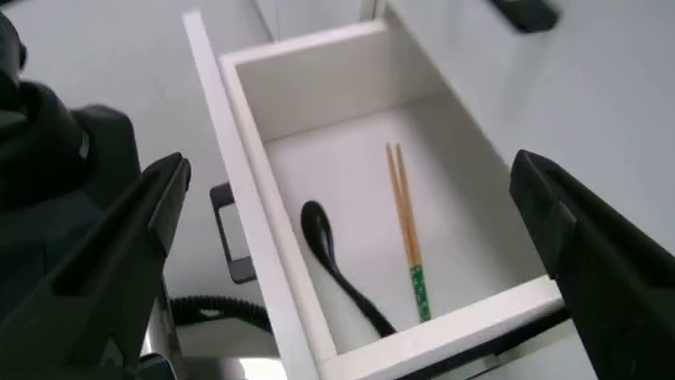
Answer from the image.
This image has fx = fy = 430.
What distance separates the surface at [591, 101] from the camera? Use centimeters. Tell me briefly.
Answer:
22.0 cm.
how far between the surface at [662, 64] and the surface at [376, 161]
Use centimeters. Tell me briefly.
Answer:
I'd say 32.8 cm.
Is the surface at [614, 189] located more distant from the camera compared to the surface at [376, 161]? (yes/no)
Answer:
no
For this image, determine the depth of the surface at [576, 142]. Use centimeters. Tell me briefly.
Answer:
Approximately 23.9 cm.
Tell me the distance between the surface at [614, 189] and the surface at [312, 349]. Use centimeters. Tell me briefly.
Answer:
Around 18.8 cm, point to point.
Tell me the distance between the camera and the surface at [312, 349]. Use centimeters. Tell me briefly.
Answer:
About 26.2 cm.
